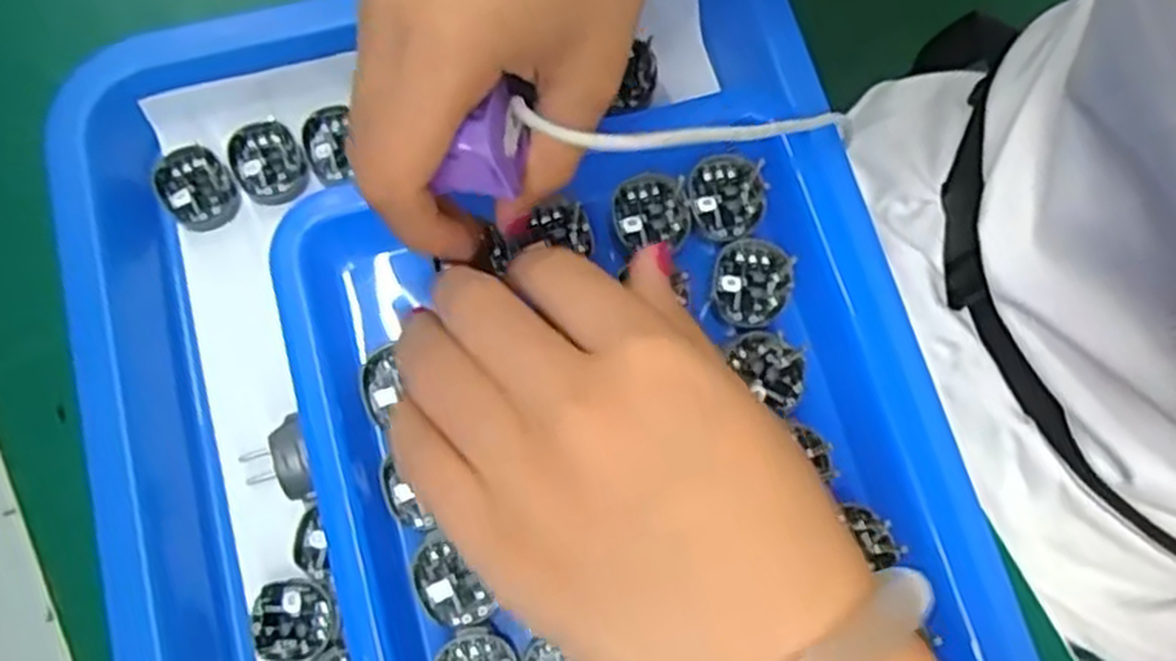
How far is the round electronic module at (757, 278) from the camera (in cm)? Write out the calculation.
Opposite edges: (751, 237), (751, 329)
True size: about 3.0 cm
Apparent size = 329 - 237 = 92 px
Focal length: about 880 px
Depth = focal length * true size / apparent size = 880 * 3.0 / 92 = 28.7 cm
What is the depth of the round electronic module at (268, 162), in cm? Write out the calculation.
Opposite edges: (268, 120), (268, 205)
True size: about 3.1 cm
Apparent size = 205 - 120 = 85 px
Depth = focal length * true size / apparent size = 880 * 3.1 / 85 = 32.1 cm
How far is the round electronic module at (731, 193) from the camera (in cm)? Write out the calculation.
Opposite edges: (724, 153), (724, 243)
True size: about 3.0 cm
Apparent size = 243 - 153 = 90 px
Depth = focal length * true size / apparent size = 880 * 3.0 / 90 = 29.3 cm
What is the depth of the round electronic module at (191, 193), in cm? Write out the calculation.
Opposite edges: (174, 150), (217, 228)
True size: about 3.2 cm
Apparent size = sqrt((217 - 174)^2 + (228 - 150)^2) = 89 px
Depth = focal length * true size / apparent size = 880 * 3.2 / 89 = 31.6 cm
